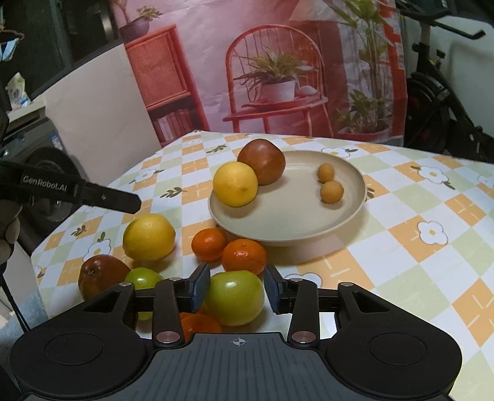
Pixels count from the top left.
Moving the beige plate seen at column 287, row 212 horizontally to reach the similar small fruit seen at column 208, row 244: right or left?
left
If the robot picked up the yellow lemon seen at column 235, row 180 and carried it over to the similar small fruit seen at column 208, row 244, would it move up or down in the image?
down
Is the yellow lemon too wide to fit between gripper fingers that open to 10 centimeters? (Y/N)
N
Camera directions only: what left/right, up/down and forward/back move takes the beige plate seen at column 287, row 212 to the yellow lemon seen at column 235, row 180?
left 6.1 centimeters, up 3.7 centimeters, back 0.0 centimeters
